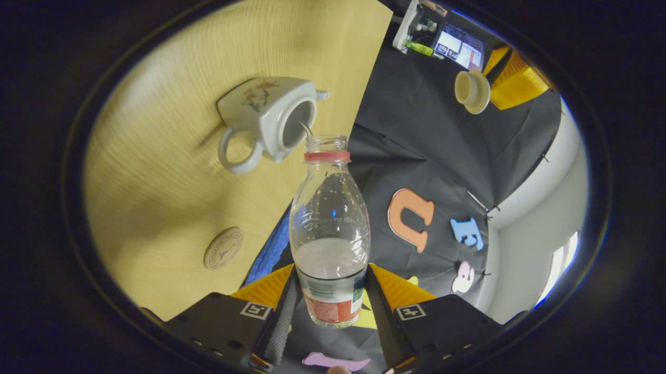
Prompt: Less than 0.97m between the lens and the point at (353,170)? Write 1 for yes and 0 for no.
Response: 1

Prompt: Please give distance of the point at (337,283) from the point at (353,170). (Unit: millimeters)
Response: 667mm

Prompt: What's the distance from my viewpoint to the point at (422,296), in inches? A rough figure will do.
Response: 3in

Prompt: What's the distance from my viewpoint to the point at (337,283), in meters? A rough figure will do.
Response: 0.10m

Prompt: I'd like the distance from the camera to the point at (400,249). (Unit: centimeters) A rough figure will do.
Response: 62cm

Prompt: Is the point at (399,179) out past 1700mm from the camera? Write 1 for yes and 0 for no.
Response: 0

